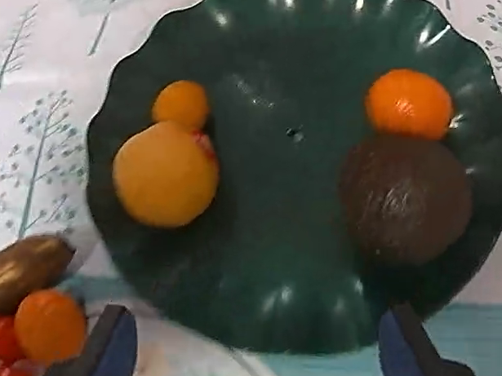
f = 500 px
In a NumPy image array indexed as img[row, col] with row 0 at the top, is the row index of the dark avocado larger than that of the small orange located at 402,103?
yes
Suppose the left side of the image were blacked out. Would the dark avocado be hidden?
no
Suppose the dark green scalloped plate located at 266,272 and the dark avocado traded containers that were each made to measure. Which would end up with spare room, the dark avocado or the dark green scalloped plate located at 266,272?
the dark avocado
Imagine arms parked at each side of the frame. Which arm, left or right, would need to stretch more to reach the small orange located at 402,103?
left
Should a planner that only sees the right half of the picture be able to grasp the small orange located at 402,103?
yes
